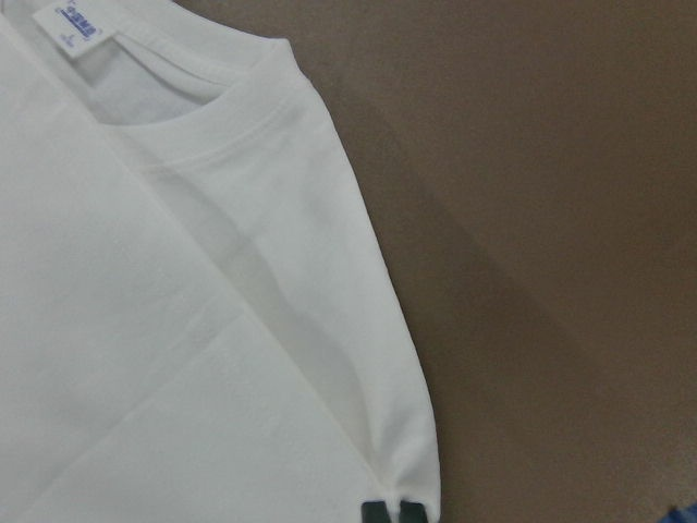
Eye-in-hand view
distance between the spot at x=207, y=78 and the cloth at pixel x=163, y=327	11.3 centimetres
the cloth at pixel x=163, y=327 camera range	21.8 centimetres
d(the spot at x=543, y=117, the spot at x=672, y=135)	5.5 centimetres
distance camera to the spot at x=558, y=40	22.5 centimetres
